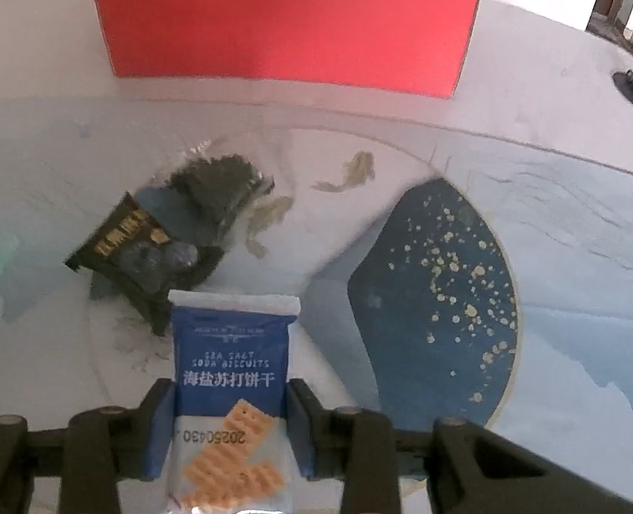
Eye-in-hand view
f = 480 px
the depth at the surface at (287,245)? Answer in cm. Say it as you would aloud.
Twenty-seven centimetres.

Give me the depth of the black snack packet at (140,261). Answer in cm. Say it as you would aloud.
Twenty-two centimetres.

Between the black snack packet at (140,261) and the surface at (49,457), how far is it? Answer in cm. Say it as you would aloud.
Sixteen centimetres.

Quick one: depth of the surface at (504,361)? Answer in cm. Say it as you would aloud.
Twenty-four centimetres.

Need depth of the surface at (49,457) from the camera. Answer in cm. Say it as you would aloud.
Seven centimetres.

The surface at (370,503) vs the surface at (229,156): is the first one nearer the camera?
Yes.

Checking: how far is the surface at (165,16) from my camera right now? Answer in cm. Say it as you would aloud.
Thirty-one centimetres.

